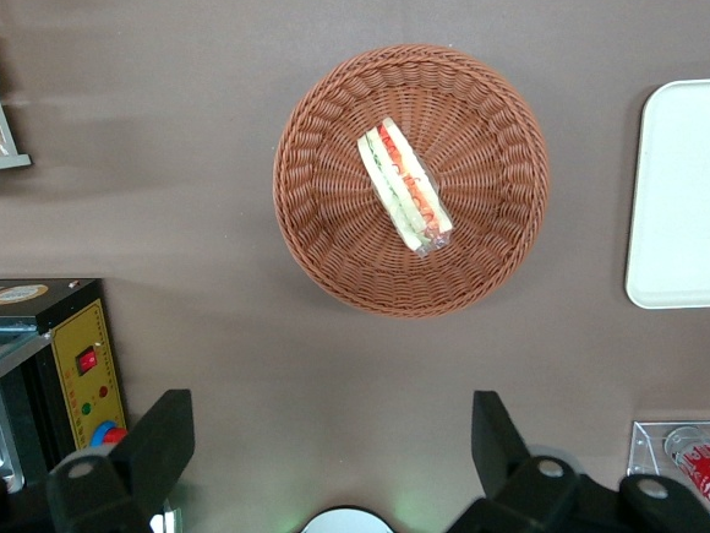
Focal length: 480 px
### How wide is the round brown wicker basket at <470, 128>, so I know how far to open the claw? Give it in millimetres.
287 millimeters

